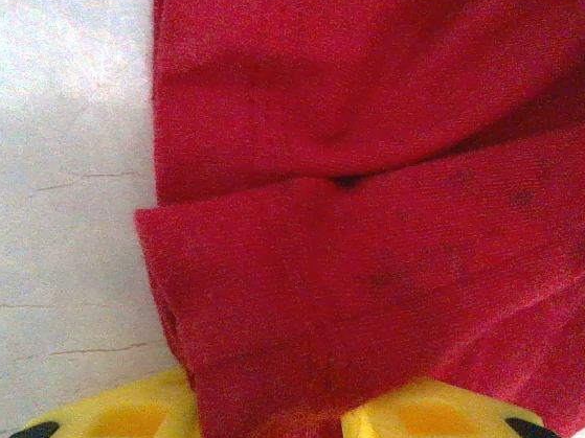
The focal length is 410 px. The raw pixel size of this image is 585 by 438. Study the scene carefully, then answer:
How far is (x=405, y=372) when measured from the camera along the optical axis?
8.0 centimetres

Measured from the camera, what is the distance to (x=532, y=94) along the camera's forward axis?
104 mm

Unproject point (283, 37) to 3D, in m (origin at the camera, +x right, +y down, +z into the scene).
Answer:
(-0.002, -0.034, 0.077)

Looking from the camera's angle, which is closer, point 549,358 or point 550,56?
point 550,56

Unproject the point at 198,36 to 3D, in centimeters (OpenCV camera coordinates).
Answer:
(-1.7, -3.3, 7.3)

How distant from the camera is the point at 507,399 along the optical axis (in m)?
0.126

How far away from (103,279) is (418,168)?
0.229 ft

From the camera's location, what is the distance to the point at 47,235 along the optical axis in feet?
0.234

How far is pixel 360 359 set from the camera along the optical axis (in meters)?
0.079

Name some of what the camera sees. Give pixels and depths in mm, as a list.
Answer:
- t-shirt (367,181): 92 mm

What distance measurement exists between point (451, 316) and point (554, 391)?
82 mm

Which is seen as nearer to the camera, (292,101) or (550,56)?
(292,101)

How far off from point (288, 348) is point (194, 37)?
2.30 inches

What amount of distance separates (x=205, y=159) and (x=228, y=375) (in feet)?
0.130

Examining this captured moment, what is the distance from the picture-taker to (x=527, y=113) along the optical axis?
108 mm

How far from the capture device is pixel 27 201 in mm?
69

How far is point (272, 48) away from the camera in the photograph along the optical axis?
0.255 ft

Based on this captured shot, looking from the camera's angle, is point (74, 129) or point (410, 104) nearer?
point (74, 129)
